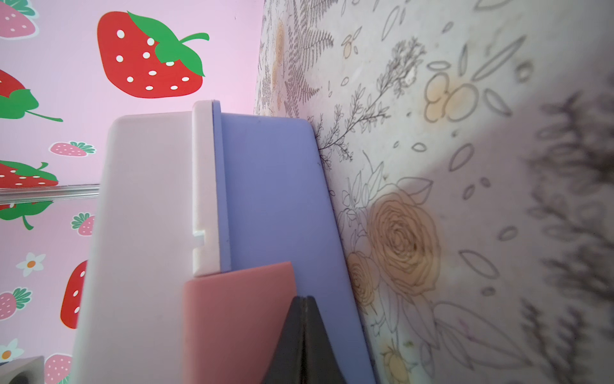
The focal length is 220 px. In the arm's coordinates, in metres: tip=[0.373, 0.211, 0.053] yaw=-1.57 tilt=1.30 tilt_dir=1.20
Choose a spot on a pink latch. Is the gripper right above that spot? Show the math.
Pink latch: pixel (232, 316)
Going straight down, the gripper lands at: (301, 310)
Gap right in the picture: about 0.002 m
Gap up in the picture: about 0.005 m (as if seen from straight overhead; perspective puts the point's pixel below the landing spot)
Picture right, in the arm's axes = (cos(yaw), sin(yaw)) = (cos(-1.57), sin(-1.57)) = (0.001, -1.000)
Picture up, in the arm's axes = (-sin(yaw), cos(yaw)) = (1.000, 0.001)
Move = gap right * picture right + gap up * picture up = 0.002 * (0.001, -1.000) + 0.005 * (1.000, 0.001) = (0.005, -0.002) m
Goal = tip + move = (0.373, 0.211) + (0.005, -0.002) = (0.378, 0.209) m
Distance to move = sqrt(0.005^2 + (-0.002)^2) = 0.005 m
Lined up (within 0.02 m)? 0.005 < 0.02, so yes
